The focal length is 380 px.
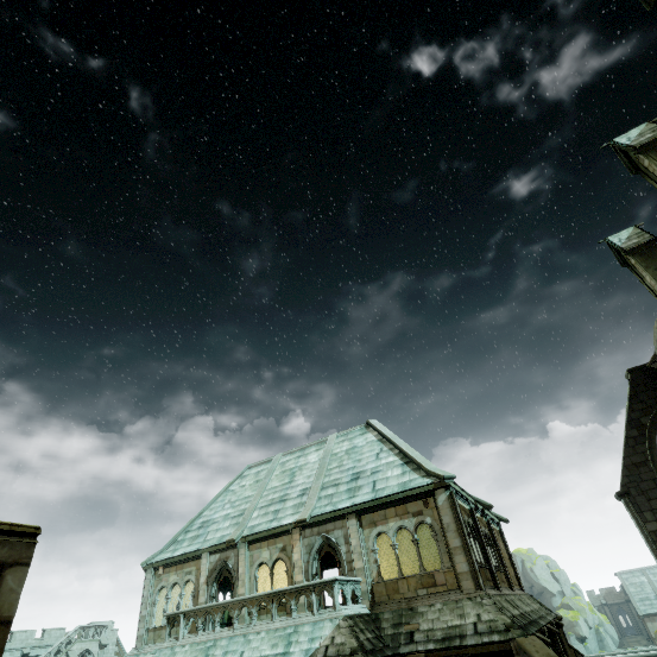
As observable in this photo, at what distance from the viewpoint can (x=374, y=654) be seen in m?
12.1

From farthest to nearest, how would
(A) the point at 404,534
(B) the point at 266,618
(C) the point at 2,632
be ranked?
(A) the point at 404,534
(B) the point at 266,618
(C) the point at 2,632

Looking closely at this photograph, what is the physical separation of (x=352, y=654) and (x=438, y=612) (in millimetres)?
3779

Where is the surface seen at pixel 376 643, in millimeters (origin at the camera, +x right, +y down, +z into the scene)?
(1676, 11158, 12875)

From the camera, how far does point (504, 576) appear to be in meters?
19.6

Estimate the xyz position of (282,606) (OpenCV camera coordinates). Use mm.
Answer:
(-2148, 12896, 16936)

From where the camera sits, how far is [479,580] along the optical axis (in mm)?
13839

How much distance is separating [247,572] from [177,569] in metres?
5.19

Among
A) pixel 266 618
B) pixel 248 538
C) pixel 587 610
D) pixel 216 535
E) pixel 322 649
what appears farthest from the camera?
pixel 587 610

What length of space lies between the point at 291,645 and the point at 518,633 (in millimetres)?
7731

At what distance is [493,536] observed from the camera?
21072mm

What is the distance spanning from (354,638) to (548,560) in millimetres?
77573

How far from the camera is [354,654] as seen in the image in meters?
11.7

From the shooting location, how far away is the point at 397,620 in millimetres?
13997

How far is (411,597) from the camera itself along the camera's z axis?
14.6 meters

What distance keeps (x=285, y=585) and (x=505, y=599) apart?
20.9m

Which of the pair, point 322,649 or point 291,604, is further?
point 291,604

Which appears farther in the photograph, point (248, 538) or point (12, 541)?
point (248, 538)

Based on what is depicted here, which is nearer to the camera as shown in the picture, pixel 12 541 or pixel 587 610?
pixel 12 541

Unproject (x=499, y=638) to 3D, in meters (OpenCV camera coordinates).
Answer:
(5.49, 9.99, 11.70)

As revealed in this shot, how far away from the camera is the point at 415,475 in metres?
17.5

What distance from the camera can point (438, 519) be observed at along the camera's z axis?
15596mm

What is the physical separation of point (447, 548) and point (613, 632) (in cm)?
7201
